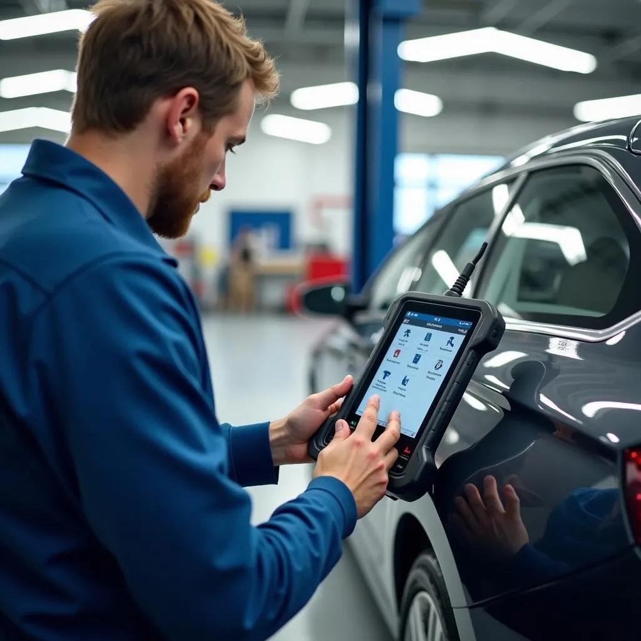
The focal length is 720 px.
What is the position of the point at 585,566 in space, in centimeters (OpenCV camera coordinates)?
(34, 32, 93)

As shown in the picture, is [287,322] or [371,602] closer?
[371,602]

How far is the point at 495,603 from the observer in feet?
3.62

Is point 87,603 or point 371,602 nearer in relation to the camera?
point 87,603

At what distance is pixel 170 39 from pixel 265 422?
0.74m

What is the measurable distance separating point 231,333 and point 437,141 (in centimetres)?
943

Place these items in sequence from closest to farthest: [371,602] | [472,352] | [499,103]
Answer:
[472,352]
[371,602]
[499,103]

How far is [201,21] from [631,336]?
807mm

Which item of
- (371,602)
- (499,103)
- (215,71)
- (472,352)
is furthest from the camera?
(499,103)

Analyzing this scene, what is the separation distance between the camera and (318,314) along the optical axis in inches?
124

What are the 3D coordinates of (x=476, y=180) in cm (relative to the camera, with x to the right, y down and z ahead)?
(50, -45, 228)

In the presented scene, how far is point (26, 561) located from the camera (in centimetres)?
86

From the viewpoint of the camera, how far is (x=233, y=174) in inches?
694

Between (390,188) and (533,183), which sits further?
(390,188)

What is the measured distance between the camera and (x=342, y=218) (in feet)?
60.7

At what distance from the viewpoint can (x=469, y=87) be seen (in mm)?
15680

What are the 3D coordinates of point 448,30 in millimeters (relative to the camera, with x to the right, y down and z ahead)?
(2115, -4793, 11812)

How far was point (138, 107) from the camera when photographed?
934 millimetres

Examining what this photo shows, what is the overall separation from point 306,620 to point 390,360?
149 cm

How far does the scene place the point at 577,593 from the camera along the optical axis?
0.94m

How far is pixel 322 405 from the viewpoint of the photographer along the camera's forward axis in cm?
141

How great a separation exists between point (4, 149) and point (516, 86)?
12.1 meters

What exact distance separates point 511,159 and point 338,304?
1.13 m
